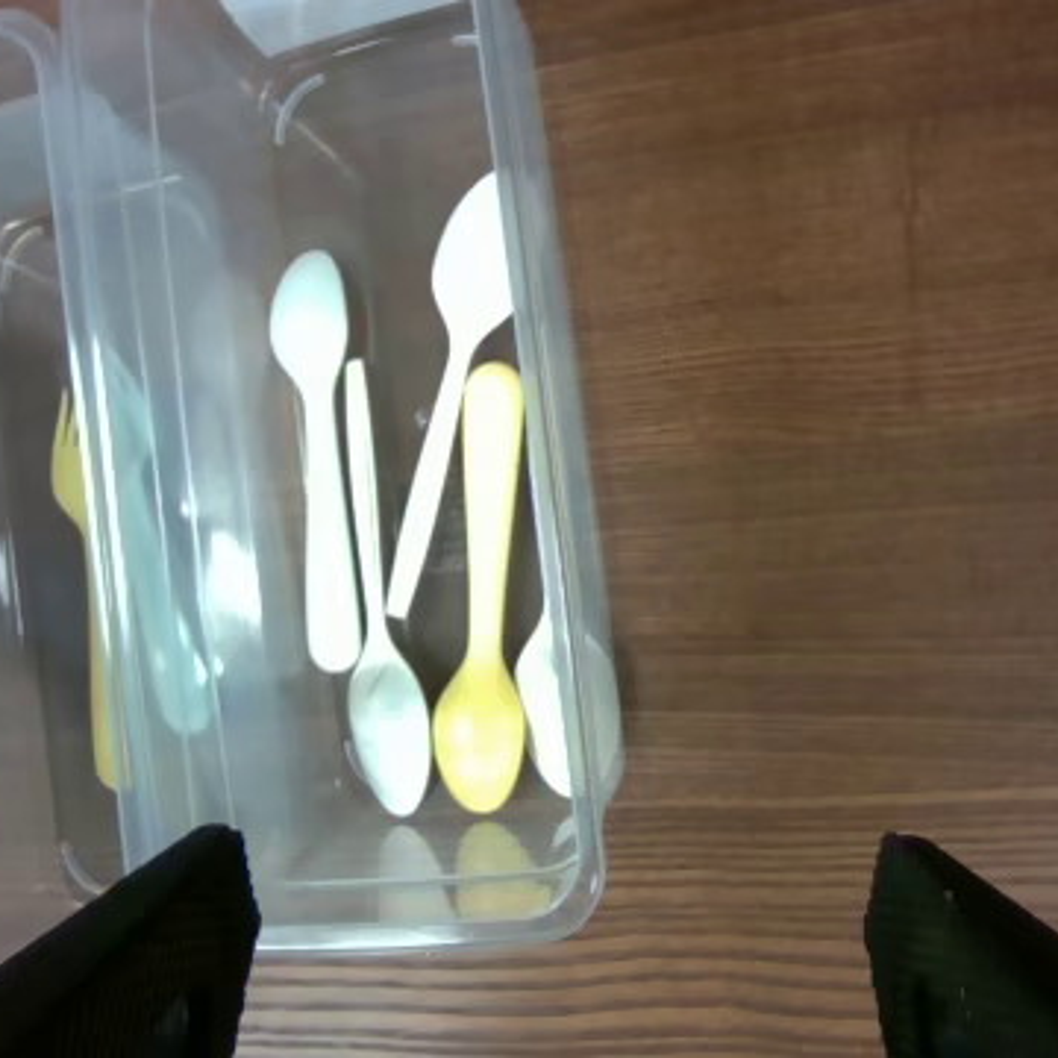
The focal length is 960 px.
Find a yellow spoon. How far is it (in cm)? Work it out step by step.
Location: (480, 733)
Opposite edges: (479, 368), (479, 812)
Span in the image = 812 - 368 = 444 px
Physical span: about 15.9 cm
Depth = focal length * physical span / span in the image = 960 * 15.9 / 444 = 34.4 cm
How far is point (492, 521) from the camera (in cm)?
34.3
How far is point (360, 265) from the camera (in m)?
0.367
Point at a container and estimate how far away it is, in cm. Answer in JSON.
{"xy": [27, 201], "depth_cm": 38.6}
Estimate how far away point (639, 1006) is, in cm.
33.7
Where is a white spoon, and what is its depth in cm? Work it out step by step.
Location: (310, 321)
Opposite edges: (307, 254), (322, 668)
Span in the image = sqrt((322 - 307)^2 + (668 - 254)^2) = 414 px
Physical span: about 15.8 cm
Depth = focal length * physical span / span in the image = 960 * 15.8 / 414 = 36.6 cm
